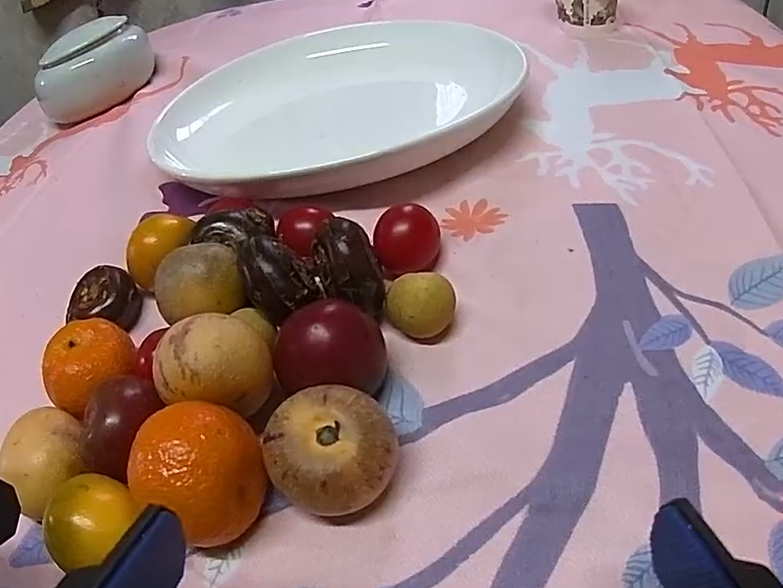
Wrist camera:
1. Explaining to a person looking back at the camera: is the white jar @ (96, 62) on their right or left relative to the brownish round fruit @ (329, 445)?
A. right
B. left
A. right
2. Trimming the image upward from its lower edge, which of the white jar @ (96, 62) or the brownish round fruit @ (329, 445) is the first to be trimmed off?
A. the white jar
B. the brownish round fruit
B. the brownish round fruit
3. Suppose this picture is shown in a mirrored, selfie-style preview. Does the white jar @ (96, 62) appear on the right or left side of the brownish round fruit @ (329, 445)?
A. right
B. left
A. right
